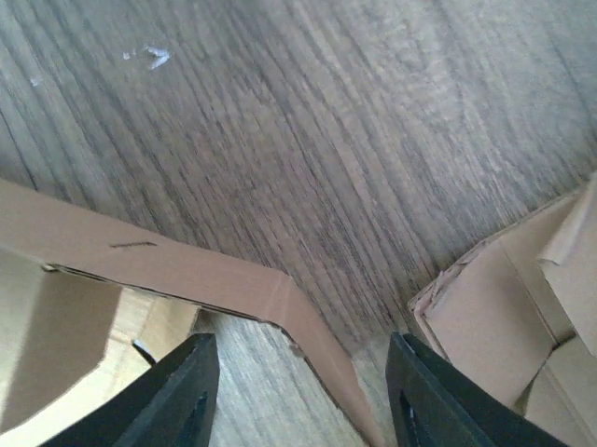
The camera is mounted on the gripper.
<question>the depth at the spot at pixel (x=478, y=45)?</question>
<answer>Approximately 184 millimetres</answer>
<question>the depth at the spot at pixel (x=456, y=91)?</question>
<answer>Approximately 182 millimetres</answer>
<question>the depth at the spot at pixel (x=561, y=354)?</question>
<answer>Approximately 162 millimetres</answer>
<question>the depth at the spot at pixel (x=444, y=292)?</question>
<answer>Approximately 148 millimetres</answer>
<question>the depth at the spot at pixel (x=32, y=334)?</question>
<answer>Approximately 89 millimetres</answer>
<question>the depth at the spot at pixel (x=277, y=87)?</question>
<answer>Approximately 182 millimetres</answer>
